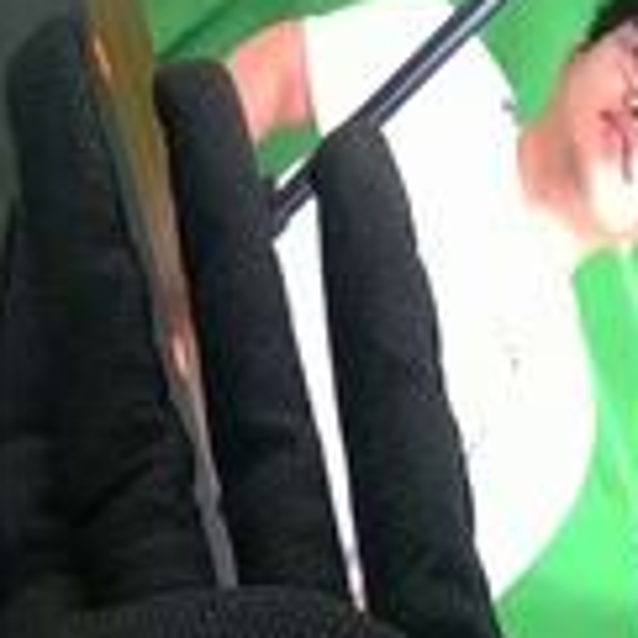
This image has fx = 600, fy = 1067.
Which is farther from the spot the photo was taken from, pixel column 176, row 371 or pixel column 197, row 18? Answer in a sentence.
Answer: Pixel column 197, row 18 is more distant.
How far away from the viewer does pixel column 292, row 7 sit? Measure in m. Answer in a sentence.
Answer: The camera is 1.43 metres from pixel column 292, row 7.
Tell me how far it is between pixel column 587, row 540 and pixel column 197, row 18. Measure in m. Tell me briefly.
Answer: Roughly 1.05 metres in a straight line.
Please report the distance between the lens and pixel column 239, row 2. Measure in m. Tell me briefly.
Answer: Estimated at 1.39 metres.
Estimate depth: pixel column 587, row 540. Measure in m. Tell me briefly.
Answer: Roughly 1.26 metres from the viewpoint.
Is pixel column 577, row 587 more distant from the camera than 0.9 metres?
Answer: yep
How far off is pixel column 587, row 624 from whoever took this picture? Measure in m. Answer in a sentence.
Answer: It's about 1.25 metres away.
